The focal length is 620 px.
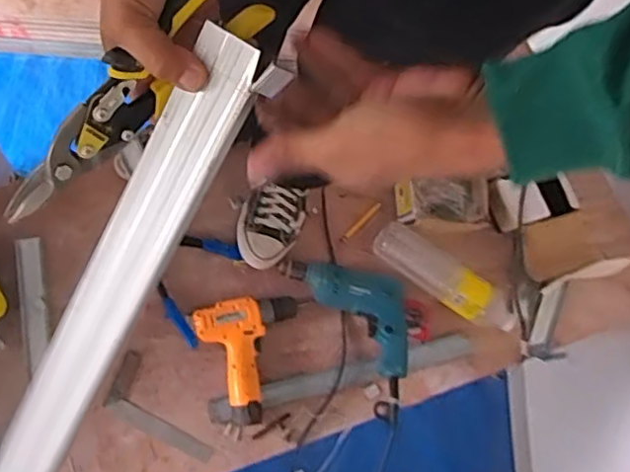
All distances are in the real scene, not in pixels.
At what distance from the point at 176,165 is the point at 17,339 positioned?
2.665 feet

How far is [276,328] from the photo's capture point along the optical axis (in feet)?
3.879

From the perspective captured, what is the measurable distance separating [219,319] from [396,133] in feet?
2.687

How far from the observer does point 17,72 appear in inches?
74.01

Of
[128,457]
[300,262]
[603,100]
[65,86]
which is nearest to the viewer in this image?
[603,100]

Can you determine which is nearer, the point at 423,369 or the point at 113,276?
the point at 113,276

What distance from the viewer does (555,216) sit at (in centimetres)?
129.0

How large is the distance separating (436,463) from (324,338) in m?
0.851

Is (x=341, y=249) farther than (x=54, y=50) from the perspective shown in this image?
No

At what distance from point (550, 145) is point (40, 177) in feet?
1.066

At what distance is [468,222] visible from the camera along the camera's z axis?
1266 mm

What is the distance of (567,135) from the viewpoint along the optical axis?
348 millimetres

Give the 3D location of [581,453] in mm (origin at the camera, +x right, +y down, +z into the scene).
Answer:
(586, 480, 1758)

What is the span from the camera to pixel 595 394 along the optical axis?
174.6cm

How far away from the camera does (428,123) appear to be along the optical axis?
14.17 inches

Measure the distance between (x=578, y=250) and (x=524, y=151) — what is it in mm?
1010

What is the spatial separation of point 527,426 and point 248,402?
103.5 centimetres

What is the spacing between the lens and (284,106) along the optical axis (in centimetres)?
45.8

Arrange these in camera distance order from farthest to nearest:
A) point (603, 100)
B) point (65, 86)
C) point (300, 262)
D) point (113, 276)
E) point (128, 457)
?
point (65, 86) > point (300, 262) > point (128, 457) > point (113, 276) > point (603, 100)

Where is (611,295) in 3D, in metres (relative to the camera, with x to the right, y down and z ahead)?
(0.541, 0.093, 1.391)

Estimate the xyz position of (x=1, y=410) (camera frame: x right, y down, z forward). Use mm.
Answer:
(-543, 299, 1054)

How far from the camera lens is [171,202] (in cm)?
44.5

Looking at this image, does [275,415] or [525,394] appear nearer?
[275,415]
